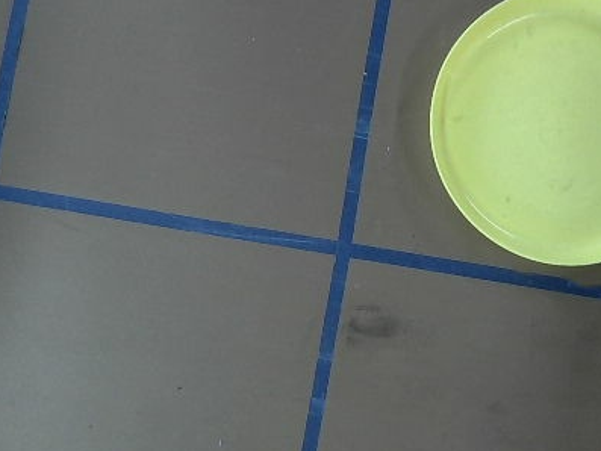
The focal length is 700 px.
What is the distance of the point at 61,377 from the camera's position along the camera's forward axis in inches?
18.42

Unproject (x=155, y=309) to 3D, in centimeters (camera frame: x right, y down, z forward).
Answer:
(-9.7, 5.6, 46.9)

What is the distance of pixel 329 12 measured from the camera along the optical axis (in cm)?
47.7

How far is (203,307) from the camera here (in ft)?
1.540

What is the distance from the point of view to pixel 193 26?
47.6 centimetres

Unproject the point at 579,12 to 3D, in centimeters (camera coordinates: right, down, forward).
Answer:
(18.7, -14.3, 46.7)

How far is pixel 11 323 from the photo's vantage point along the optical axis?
46.9 cm

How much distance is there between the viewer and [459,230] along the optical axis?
47.1 cm

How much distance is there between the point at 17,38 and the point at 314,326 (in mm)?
279

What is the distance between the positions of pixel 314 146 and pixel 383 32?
0.299 ft

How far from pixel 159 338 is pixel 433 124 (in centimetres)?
23.1

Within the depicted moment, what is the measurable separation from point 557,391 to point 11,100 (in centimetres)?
41.7

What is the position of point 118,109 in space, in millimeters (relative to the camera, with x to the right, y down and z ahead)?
(-122, -78, 474)

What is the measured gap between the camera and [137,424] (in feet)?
1.531

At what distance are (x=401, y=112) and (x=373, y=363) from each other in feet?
0.560

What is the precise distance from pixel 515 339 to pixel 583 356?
4.7cm

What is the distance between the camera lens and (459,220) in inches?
18.57

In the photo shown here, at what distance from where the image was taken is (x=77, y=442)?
18.36 inches
